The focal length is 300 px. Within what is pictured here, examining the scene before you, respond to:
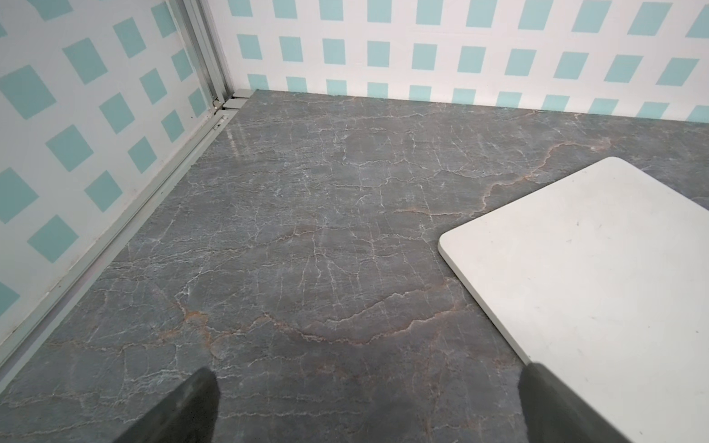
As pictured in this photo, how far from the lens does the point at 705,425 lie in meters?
0.146

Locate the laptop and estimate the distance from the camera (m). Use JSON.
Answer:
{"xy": [632, 280], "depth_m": 0.203}

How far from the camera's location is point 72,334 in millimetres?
211

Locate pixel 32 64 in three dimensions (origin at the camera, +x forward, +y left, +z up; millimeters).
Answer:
(248, 254, 116)

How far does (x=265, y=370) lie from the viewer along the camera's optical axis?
0.187 m

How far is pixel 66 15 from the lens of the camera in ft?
0.872

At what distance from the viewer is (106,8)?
0.976 ft

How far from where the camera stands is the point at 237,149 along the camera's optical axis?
34.4 centimetres

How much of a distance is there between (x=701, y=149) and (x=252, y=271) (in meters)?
0.469

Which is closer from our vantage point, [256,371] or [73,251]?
[256,371]

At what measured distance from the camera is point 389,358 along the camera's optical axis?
18.7 centimetres

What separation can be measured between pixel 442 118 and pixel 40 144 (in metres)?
0.384

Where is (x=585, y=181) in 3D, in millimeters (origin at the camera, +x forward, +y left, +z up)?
(268, -213, 35)

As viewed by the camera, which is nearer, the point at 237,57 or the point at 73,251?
the point at 73,251

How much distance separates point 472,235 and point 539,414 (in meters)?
0.161

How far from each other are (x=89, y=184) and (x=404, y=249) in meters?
0.305

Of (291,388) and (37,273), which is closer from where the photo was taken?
(291,388)

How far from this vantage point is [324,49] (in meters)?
0.406
